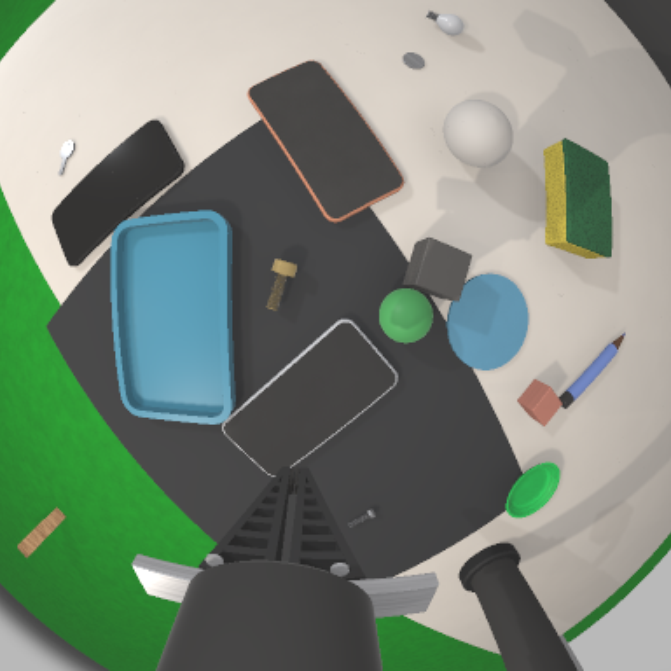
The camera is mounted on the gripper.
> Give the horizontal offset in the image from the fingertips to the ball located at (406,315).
Just about 74 mm to the right.
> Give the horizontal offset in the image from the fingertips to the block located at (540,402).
Just about 223 mm to the right.
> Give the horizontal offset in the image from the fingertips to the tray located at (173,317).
Just about 117 mm to the left.
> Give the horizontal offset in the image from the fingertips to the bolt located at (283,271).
Just about 15 mm to the left.
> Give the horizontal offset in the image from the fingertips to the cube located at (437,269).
Just about 99 mm to the right.
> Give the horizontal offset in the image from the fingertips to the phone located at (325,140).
Just about 17 mm to the right.
